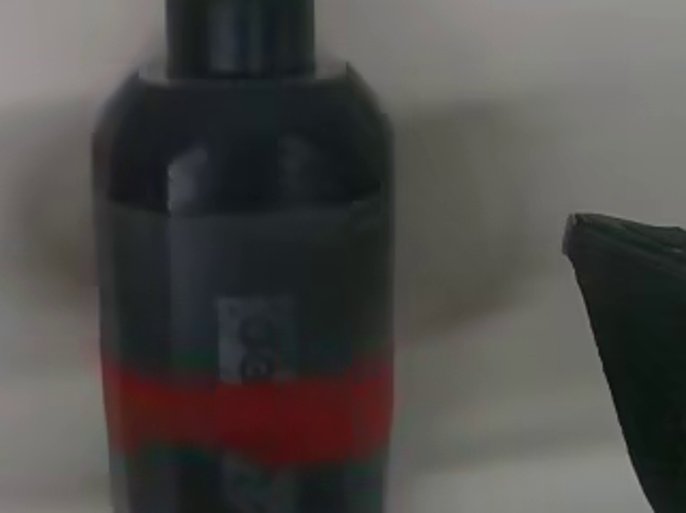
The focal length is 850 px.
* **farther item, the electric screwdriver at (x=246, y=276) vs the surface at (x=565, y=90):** surface at (x=565, y=90)
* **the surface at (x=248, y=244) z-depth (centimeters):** 9.0
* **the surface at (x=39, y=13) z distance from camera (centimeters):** 9.9
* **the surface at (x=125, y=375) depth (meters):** 0.098
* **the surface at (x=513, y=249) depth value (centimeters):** 11.6
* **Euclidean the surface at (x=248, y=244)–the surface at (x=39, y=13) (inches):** 1.6
